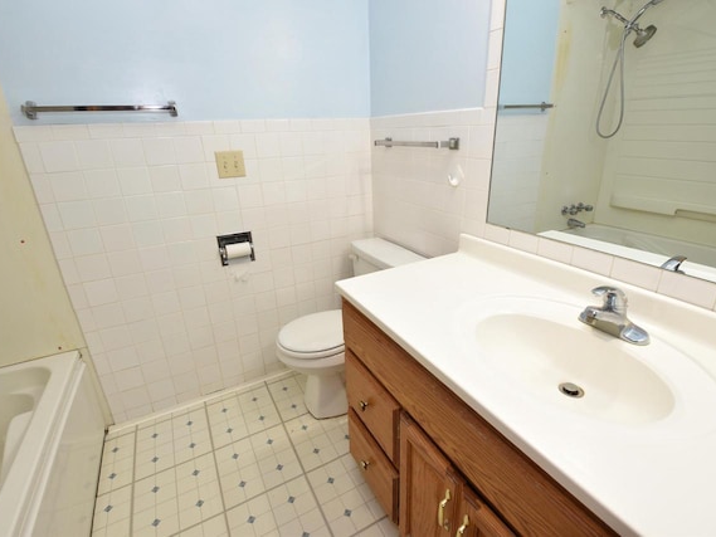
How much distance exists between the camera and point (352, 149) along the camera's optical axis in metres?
1.81

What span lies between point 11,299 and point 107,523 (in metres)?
0.89

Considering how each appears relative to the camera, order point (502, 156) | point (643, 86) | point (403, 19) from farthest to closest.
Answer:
point (403, 19) > point (502, 156) > point (643, 86)

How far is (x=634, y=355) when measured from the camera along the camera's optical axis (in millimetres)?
739

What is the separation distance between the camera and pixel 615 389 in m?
0.77

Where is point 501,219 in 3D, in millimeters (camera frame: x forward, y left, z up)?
(1220, -485, 166)

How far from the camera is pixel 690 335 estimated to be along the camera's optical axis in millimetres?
769

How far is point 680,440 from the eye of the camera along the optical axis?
1.73ft

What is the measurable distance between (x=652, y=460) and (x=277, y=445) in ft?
4.65

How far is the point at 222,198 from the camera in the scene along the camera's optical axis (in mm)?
1607

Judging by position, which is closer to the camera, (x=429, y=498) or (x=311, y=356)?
(x=429, y=498)

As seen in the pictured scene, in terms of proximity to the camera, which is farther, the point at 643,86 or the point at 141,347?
the point at 141,347

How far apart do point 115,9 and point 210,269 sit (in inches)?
39.5

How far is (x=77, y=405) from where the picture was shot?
4.56 ft

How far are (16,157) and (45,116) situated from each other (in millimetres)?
172

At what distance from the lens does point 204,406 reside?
1.83 metres

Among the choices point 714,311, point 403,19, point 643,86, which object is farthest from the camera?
point 403,19

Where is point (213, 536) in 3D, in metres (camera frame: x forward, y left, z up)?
(1.24, 0.49, -0.91)

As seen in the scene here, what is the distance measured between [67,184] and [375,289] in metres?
1.21

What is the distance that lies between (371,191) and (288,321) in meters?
0.81

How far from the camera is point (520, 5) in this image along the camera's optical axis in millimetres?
1074

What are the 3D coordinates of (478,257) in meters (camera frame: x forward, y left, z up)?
(1.27, -0.42, 0.04)

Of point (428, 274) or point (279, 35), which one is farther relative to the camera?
point (279, 35)
